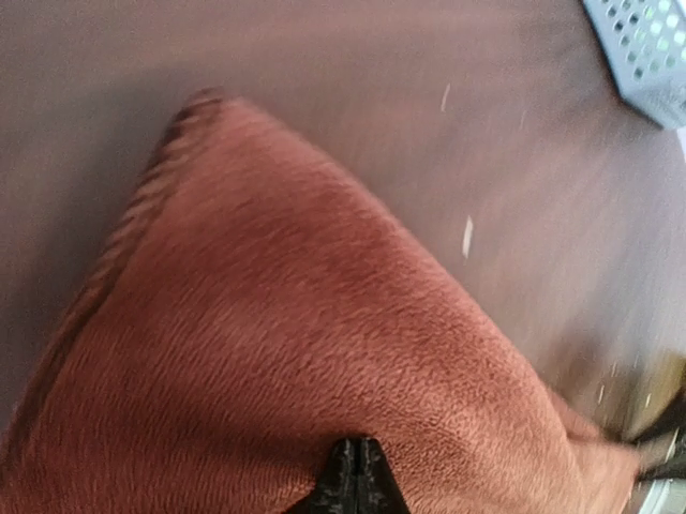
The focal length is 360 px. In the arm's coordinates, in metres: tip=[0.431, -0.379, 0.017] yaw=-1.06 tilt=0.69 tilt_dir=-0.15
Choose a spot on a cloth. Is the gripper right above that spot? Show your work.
Cloth: pixel (258, 320)
Where the gripper would land: (347, 448)
Gap right in the image ~ -0.028 m
Gap up in the image ~ 0.038 m
Image right, in the arm's axes = (cos(yaw), sin(yaw)) = (cos(-1.06), sin(-1.06)) = (0.489, -0.872)
Image up, in the arm's axes = (-sin(yaw), cos(yaw)) = (0.872, 0.489)
Move = gap right * image right + gap up * image up = -0.028 * (0.489, -0.872) + 0.038 * (0.872, 0.489) = (0.019, 0.043) m
Target = tip + move = (0.431, -0.379) + (0.019, 0.043) = (0.450, -0.336) m
Length of the move = sqrt(0.019**2 + 0.043**2) = 0.047 m
Lined up (within 0.02 m)? 0.047 >= 0.02, so no
